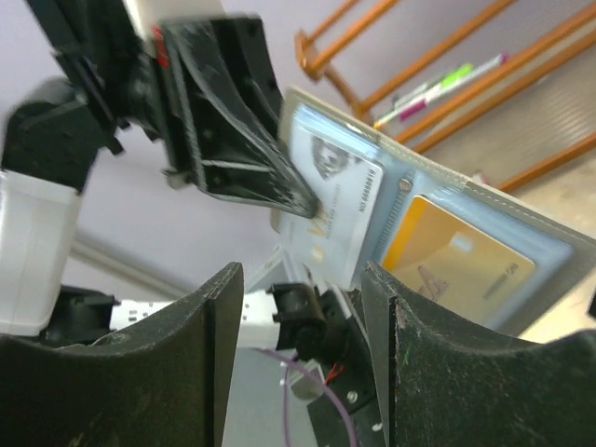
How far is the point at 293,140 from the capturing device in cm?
19.3

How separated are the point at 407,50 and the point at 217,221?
1.517 feet

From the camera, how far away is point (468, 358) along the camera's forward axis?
5.1 centimetres

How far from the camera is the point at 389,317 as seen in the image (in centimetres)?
9.7

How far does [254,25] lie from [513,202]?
0.562 ft

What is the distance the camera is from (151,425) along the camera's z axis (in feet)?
0.21

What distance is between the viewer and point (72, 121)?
0.845 feet

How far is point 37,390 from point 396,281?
3.80 inches

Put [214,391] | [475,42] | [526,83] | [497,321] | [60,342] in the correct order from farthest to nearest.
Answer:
[526,83], [475,42], [60,342], [497,321], [214,391]

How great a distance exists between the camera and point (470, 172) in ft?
1.85

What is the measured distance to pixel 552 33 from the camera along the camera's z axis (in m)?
0.39

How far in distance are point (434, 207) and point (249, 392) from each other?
23.53 inches

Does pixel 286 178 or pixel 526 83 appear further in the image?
pixel 526 83

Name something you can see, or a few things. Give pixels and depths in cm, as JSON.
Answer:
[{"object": "pale credit card", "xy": [340, 192], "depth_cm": 18.8}, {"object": "gold card", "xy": [455, 265], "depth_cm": 16.3}]

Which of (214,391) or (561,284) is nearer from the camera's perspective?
(214,391)

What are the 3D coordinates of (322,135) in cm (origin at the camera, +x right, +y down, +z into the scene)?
(0.9, -4.6, 18.0)

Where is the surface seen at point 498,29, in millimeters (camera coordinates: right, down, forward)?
(279, -285, 517)

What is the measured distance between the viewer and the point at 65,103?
257 millimetres
